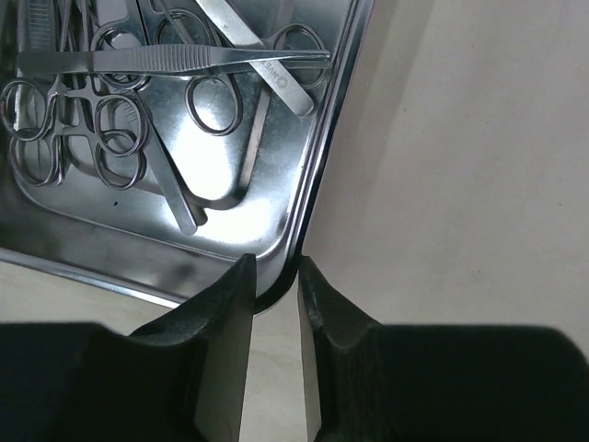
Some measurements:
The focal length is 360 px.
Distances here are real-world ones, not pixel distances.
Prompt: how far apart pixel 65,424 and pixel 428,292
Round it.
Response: I'd say 7 inches.

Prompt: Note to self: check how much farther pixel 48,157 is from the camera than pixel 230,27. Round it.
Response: 1 inch more distance.

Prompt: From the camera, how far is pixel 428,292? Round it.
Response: About 7 inches from the camera.

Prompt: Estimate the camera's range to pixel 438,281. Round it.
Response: It's 7 inches away.

